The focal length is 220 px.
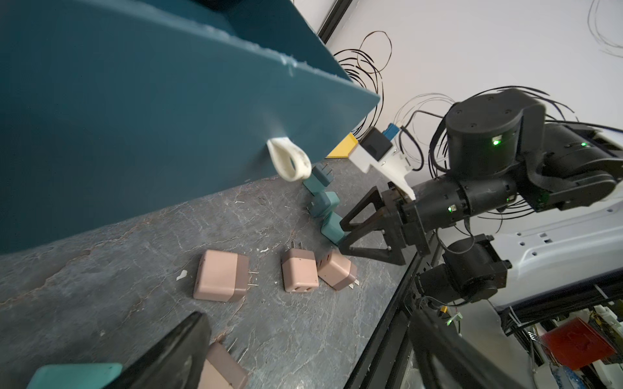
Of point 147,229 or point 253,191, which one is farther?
point 253,191

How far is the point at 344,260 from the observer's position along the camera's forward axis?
30.5 cm

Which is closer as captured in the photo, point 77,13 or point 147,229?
point 77,13

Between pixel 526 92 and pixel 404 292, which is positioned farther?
pixel 526 92

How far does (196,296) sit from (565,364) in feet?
3.281

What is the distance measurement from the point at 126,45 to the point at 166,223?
0.223 metres

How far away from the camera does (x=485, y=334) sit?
514mm

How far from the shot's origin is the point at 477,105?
0.210 meters

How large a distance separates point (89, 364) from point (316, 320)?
0.207 metres

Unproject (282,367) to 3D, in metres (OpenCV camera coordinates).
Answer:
(-0.027, 0.163, 0.222)

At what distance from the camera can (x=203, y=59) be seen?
59mm

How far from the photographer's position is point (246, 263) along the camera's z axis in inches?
9.16

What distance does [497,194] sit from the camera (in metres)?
0.237

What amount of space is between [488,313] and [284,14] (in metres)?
0.785

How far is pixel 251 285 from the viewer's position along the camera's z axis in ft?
0.821

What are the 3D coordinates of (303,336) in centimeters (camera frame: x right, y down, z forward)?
(-0.6, 15.3, 25.3)

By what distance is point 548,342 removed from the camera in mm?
658
